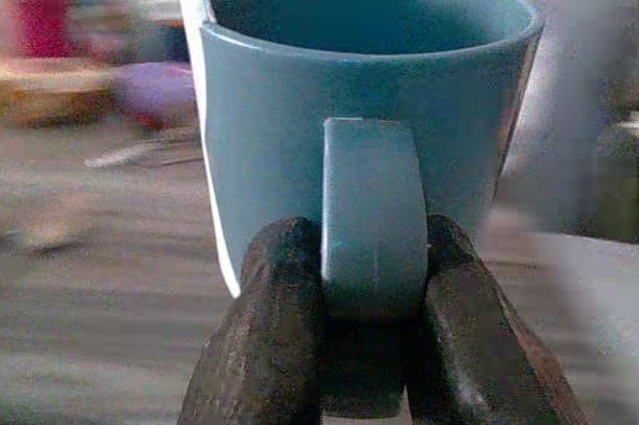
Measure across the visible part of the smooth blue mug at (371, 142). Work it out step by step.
Actual span ≈ 6.6 cm
Edge pixels: (205, 117), (500, 163)
Apparent span = √((500 − 205)² + (163 − 117)²) = 299 px
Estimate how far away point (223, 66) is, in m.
0.092
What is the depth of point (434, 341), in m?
0.064
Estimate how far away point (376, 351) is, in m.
0.076
